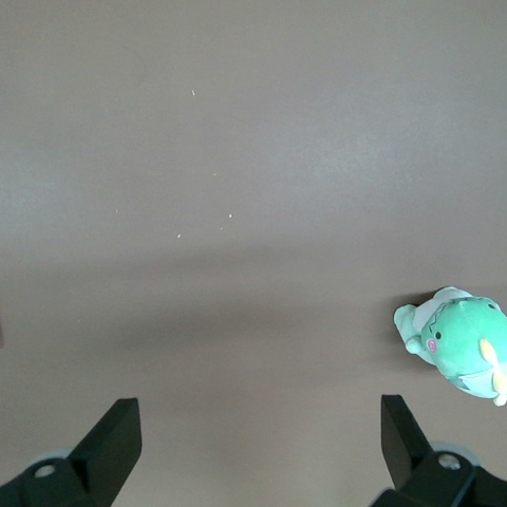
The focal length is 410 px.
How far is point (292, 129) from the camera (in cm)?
57.5
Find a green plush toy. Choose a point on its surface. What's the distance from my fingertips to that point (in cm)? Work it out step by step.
Where the fingertips would meet: at (260, 403), depth ≈ 16.4 cm
Green plush toy: at (459, 332), depth ≈ 43.8 cm
Ahead = object depth - fingertip depth = 43.8 - 16.4 = 27.4 cm
Right of the fingertips ≈ 19.6 cm
Down from the fingertips ≈ 2.3 cm
Total distance = √(ahead² + right² + down²) = √(27.4² + 19.6² + 2.3²) = 33.8 cm
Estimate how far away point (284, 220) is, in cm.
59.5
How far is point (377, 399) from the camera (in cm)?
63.1
